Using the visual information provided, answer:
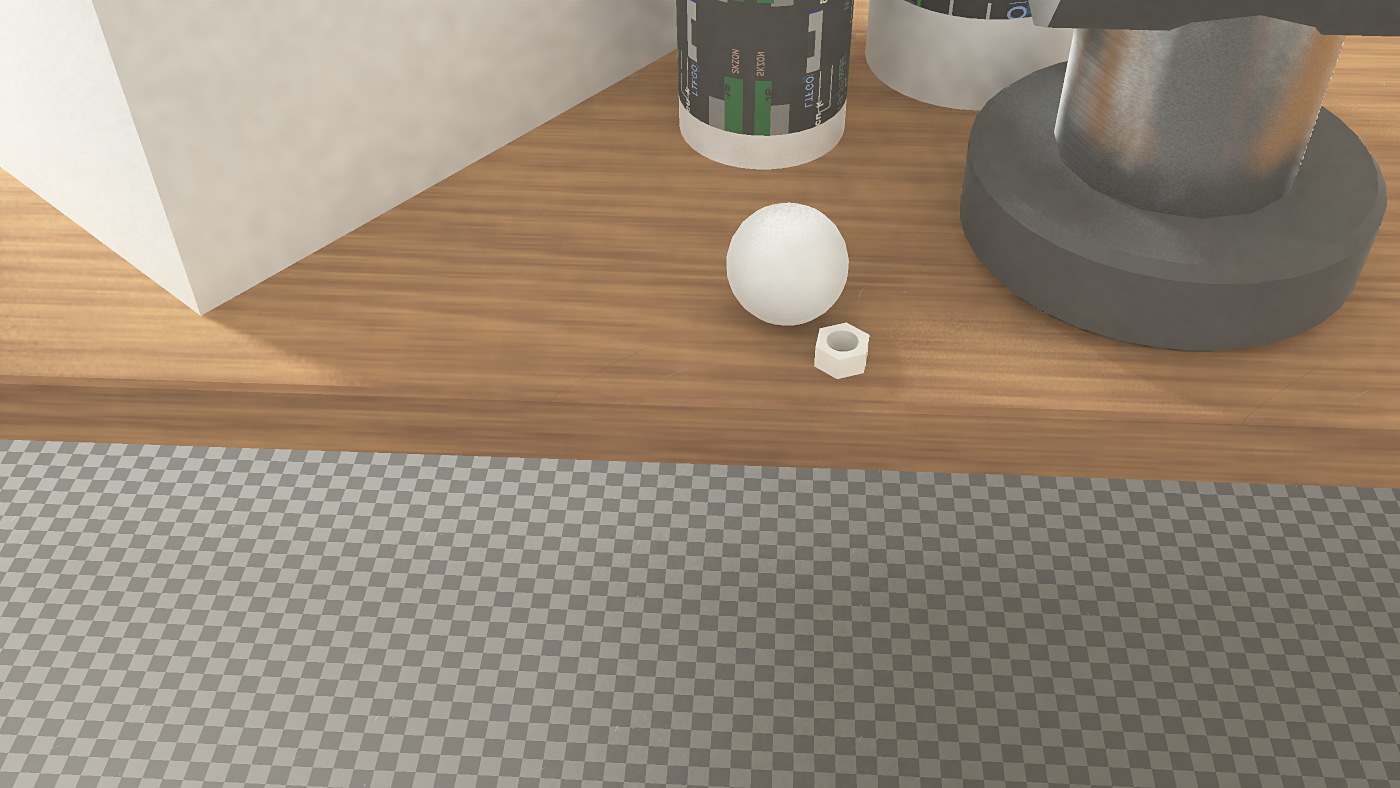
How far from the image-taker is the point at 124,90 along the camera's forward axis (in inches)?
15.48

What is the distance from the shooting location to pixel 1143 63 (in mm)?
403

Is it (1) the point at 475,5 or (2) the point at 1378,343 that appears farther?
(1) the point at 475,5

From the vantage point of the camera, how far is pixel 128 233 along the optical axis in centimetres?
45.7

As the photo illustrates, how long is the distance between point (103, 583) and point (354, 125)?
3.210 ft

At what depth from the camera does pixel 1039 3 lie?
1.339 feet

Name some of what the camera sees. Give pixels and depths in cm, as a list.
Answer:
- nut (843,342): 43.3 cm

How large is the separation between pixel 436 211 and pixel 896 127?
184 mm

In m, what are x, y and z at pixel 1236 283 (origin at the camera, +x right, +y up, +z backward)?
(0.164, 0.034, -0.409)

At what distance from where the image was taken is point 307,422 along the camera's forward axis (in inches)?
17.12

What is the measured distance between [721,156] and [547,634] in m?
0.803

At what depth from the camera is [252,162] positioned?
17.29 inches

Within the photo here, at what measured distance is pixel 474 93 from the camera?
1.644 ft

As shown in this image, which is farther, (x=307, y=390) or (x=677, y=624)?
(x=677, y=624)

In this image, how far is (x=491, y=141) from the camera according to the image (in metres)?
0.520

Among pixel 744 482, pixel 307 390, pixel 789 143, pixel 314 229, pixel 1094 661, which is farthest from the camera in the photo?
pixel 744 482

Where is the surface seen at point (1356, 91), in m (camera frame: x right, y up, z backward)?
(0.269, 0.124, -0.549)

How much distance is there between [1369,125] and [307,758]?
956 millimetres
